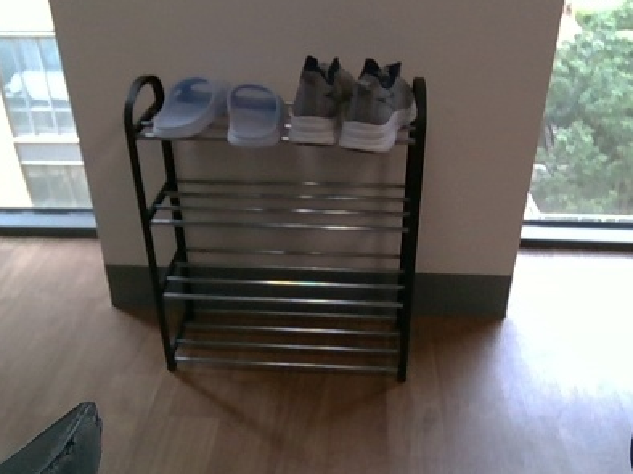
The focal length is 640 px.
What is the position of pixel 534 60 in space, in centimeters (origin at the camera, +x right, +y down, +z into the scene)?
(37.4, -30.2, 111.9)

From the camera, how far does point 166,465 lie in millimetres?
1022

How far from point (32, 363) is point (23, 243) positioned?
56.1cm

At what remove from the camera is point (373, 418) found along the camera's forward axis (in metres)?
1.11

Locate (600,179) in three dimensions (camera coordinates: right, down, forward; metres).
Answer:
(0.731, -0.148, 1.660)

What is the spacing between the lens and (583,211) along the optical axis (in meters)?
1.71

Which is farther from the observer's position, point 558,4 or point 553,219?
point 553,219

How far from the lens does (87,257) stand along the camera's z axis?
5.397 ft

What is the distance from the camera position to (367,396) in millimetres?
1162

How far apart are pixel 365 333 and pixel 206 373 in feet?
1.07

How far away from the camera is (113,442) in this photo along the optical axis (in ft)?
3.50

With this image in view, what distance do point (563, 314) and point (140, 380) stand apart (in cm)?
90.3

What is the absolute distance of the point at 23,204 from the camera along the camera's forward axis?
1811 millimetres

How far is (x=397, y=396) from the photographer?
1.16 meters

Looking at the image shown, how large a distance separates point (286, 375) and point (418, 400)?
0.26 metres

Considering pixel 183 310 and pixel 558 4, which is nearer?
pixel 558 4

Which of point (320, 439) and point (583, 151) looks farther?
point (583, 151)

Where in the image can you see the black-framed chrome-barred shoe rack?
(281,277)
